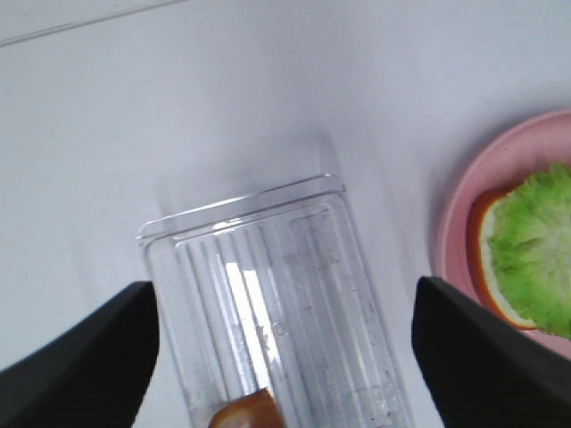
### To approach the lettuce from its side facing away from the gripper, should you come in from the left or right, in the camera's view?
Right.

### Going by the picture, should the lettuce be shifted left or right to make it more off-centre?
Right.

